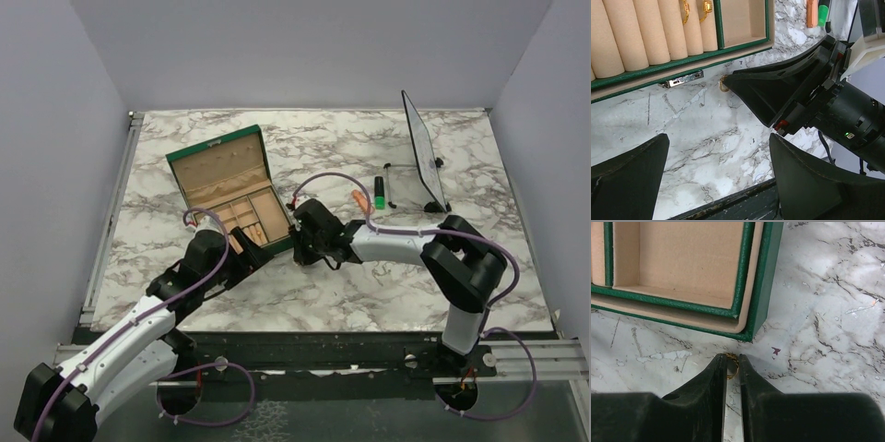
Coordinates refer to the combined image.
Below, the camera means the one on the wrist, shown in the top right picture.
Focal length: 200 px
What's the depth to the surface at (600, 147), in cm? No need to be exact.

Roughly 17 cm

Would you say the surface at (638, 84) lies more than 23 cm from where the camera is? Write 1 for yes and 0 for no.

0

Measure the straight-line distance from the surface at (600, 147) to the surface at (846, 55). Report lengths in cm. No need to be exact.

Roughly 23 cm

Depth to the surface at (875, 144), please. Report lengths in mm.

Roughly 188 mm

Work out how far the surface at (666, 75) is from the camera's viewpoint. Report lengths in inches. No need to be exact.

Roughly 5 in

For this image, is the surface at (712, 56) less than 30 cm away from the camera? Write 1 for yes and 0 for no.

1

